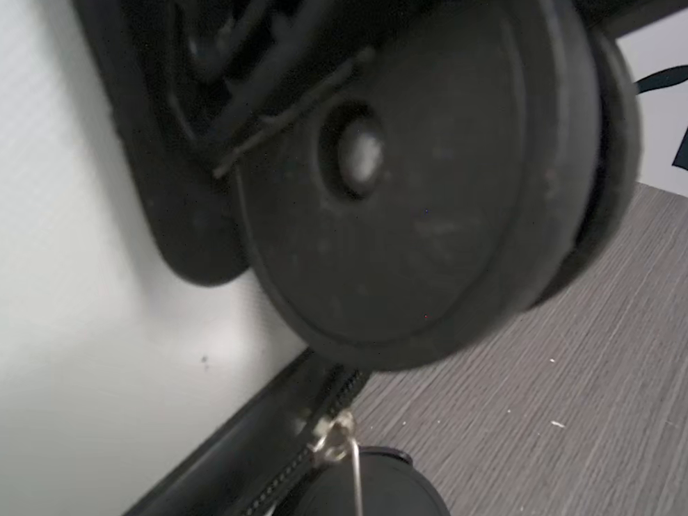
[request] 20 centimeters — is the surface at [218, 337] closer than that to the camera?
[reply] yes
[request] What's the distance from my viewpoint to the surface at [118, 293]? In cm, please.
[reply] 8 centimeters
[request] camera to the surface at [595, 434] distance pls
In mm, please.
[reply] 229 millimeters
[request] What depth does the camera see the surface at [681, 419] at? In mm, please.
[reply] 235 millimeters
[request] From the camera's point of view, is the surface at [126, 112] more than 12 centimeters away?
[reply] no
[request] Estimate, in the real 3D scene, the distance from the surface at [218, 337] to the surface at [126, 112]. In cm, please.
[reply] 4 centimeters
